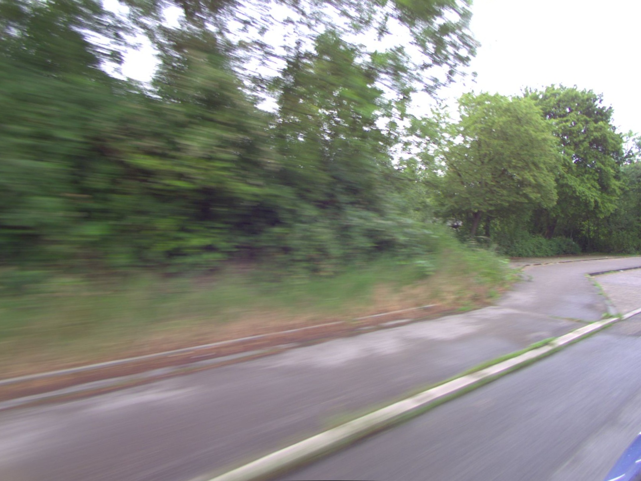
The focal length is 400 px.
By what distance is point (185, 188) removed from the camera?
5.91 m

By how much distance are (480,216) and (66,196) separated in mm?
27054

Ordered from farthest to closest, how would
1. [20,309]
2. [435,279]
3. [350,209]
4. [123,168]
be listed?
[350,209]
[435,279]
[123,168]
[20,309]

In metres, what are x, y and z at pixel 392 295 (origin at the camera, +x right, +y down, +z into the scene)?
(1.32, 0.96, 7.21)

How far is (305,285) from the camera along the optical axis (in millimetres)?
6817

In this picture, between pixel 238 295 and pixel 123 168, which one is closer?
pixel 238 295

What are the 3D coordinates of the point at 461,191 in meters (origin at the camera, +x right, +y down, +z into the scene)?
(8.70, -2.89, 24.20)

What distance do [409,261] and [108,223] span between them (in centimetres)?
549

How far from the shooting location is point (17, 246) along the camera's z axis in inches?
190

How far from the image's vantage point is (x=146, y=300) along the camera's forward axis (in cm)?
526

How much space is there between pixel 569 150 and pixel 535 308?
30.4 metres

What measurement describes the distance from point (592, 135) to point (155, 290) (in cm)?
3828

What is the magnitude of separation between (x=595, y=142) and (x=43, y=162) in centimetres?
4109

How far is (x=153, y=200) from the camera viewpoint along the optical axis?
6.23 m

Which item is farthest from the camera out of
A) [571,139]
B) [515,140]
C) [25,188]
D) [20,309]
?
[571,139]

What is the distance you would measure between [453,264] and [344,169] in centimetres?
371

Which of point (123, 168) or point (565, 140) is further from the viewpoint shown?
point (565, 140)

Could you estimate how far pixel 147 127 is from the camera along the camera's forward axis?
554 centimetres

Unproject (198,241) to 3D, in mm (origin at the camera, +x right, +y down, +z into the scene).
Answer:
(-1939, 9, 6380)

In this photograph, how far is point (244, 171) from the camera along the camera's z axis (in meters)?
6.29

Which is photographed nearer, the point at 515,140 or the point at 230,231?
the point at 230,231

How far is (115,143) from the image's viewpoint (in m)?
5.63

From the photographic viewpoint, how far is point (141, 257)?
6.01 metres
